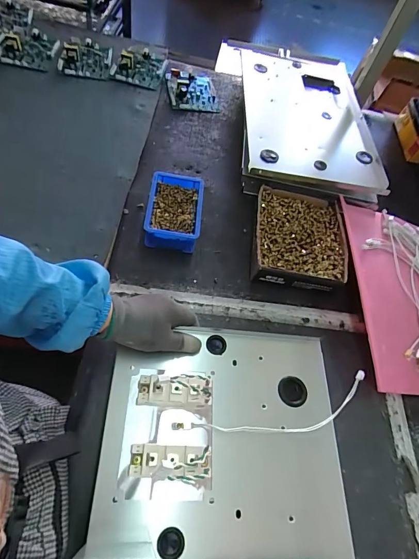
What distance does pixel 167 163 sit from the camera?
777mm

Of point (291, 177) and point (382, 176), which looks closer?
point (291, 177)

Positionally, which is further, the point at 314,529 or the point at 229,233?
the point at 229,233

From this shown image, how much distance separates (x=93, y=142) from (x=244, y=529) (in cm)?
74.5

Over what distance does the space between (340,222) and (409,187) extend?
15.52 inches

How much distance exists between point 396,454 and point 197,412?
33.3 centimetres

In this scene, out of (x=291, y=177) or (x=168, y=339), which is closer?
(x=168, y=339)

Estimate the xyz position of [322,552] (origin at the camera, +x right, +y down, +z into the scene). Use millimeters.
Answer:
(134, 323, 407)

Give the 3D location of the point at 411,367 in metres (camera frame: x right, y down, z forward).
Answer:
(0.345, 0.150, 0.590)

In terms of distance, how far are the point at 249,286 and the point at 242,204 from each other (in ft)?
0.66

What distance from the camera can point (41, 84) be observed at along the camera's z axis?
0.86 m

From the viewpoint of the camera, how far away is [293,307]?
640 mm

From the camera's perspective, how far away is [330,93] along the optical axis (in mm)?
975

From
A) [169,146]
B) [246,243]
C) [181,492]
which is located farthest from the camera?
[169,146]

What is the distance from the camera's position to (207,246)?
67.4 cm

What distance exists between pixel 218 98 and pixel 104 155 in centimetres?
39.4

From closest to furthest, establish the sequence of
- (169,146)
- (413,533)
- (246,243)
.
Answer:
1. (413,533)
2. (246,243)
3. (169,146)

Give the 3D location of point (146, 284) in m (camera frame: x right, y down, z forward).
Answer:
(-0.112, 0.010, 0.608)

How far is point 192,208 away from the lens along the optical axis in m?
0.66

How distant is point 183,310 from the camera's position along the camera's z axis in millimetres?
485

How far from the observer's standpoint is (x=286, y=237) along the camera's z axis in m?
0.68

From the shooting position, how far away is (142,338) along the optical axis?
44.2cm

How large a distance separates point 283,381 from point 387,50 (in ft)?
3.09
